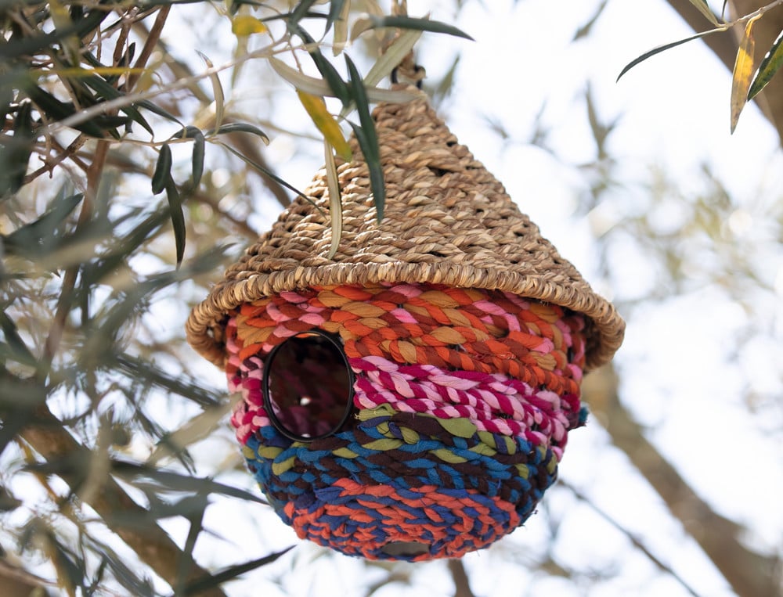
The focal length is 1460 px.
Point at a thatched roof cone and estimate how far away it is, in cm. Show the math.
Pixel: (409, 237)
Edges: (227, 271), (546, 240)
Span in pixels = √((546 - 227)² + (271 - 240)²) = 321 px
Physical span ≈ 15.7 cm
Distance from the camera = focal length × physical span / span in pixels = 1460 × 15.7 / 321 = 71.4 cm
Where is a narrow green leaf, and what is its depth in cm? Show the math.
Pixel: (367, 137)
Edges: (350, 57), (383, 217)
Span in pixels = √((383 - 350)² + (217 - 57)²) = 163 px
Physical span ≈ 6.8 cm
Distance from the camera = focal length × physical span / span in pixels = 1460 × 6.8 / 163 = 60.9 cm
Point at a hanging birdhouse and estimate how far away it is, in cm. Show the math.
Pixel: (406, 354)
Edges: (391, 557), (425, 100)
Span in pixels = √((425 - 391)² + (557 - 100)²) = 458 px
Physical span ≈ 22.0 cm
Distance from the camera = focal length × physical span / span in pixels = 1460 × 22.0 / 458 = 70.1 cm
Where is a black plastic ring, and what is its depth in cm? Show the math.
Pixel: (268, 397)
Edges: (291, 439), (322, 329)
Span in pixels = √((322 - 291)² + (439 - 329)²) = 114 px
Physical span ≈ 5.6 cm
Distance from the camera = focal length × physical span / span in pixels = 1460 × 5.6 / 114 = 71.7 cm
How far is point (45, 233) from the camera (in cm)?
65.8
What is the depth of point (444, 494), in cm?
68.8
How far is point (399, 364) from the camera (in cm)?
68.1
